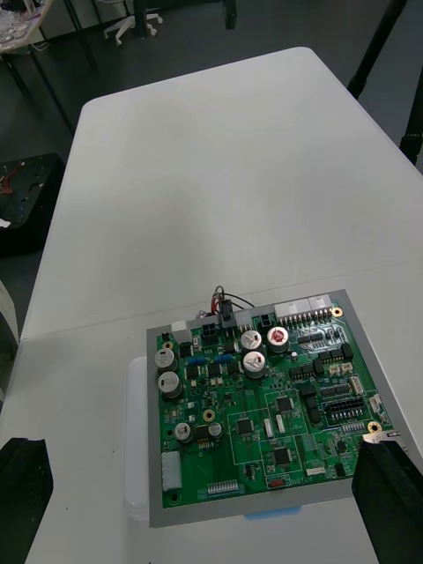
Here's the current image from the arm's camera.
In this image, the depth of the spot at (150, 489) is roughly 25cm.
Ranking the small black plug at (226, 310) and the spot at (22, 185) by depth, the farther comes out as the spot at (22, 185).
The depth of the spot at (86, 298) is 57cm.
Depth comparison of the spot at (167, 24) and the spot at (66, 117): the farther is the spot at (167, 24).
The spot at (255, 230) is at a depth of 60cm.
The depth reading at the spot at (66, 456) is 41cm.
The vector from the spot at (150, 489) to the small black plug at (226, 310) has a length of 15cm.
